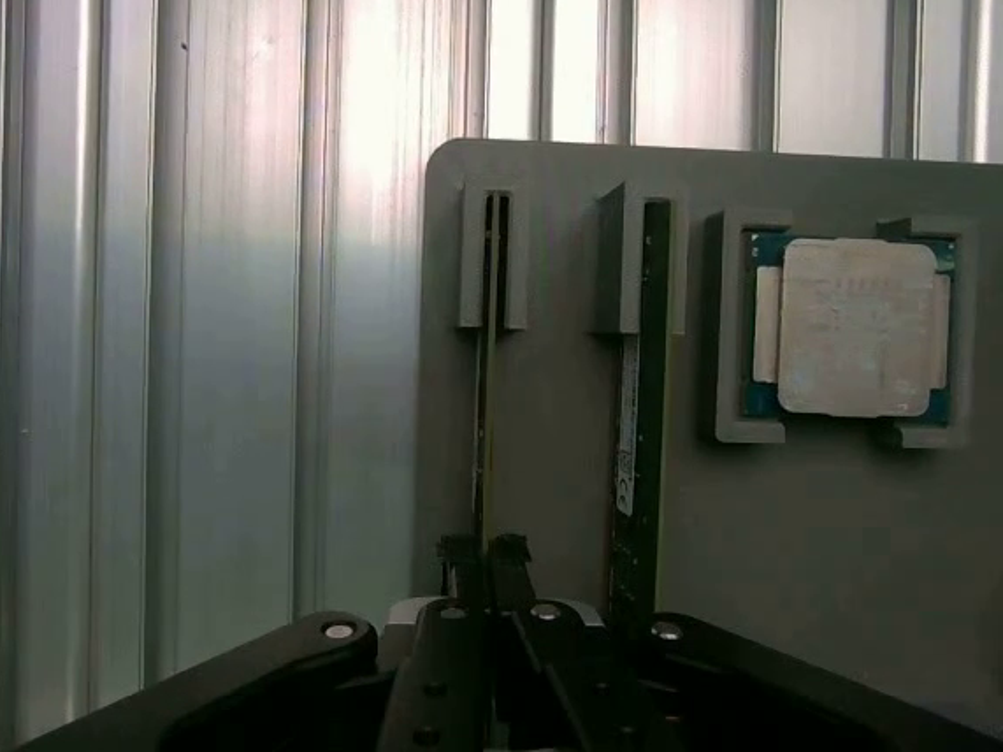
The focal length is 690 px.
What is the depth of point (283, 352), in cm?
18.4
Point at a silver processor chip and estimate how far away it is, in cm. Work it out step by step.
Location: (852, 327)
Edges: (858, 417), (865, 240)
Size in pixels = √((865 - 858)² + (417 - 240)²) = 177 px
Actual size ≈ 4.3 cm
Depth = focal length · actual size / size in pixels = 690 · 4.3 / 177 = 16.8 cm
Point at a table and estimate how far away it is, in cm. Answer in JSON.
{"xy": [143, 350], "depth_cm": 18.3}
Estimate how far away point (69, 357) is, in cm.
18.3
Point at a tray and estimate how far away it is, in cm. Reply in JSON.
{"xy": [564, 491], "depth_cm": 17.8}
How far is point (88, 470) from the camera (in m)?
0.18
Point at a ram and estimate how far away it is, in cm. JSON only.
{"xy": [485, 364], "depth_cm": 16.4}
